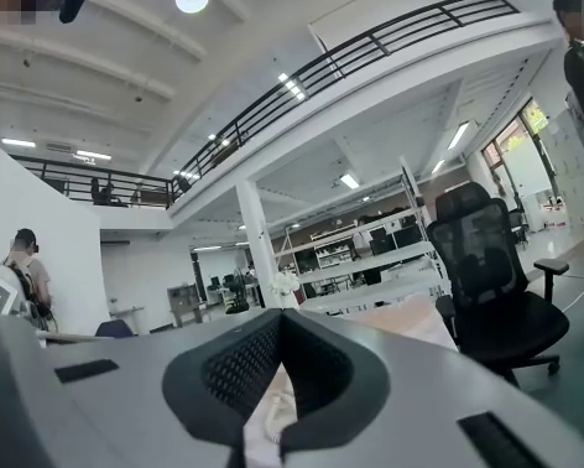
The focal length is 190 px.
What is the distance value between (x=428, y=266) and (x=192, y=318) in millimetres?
5159

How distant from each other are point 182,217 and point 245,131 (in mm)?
2275

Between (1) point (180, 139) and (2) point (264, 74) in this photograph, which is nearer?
(2) point (264, 74)

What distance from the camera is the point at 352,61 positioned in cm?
187.9

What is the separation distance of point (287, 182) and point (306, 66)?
2219 mm

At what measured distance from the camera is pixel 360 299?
2.172m

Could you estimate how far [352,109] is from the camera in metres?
1.806

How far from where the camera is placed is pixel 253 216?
2615 millimetres

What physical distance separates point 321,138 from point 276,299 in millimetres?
2185

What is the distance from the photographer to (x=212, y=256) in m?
5.055

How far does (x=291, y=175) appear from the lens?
3540 millimetres

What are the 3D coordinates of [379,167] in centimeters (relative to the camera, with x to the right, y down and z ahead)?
(200.5, -147.8, 386.9)

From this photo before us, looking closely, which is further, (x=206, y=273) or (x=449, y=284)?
(x=206, y=273)

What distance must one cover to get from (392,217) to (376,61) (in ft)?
6.527

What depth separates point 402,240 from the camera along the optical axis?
2.415 meters

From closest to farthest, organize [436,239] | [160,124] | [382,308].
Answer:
[382,308] < [436,239] < [160,124]

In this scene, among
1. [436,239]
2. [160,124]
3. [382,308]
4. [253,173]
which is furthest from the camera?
[160,124]

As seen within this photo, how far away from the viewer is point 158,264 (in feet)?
13.478

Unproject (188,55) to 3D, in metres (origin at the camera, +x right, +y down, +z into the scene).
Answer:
(-2.437, -4.195, 2.872)

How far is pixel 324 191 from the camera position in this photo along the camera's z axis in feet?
14.984

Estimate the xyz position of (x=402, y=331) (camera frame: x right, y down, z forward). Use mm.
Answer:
(325, 291, 481)

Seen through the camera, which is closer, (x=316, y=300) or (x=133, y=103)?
(x=316, y=300)

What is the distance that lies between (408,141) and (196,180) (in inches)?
179.55
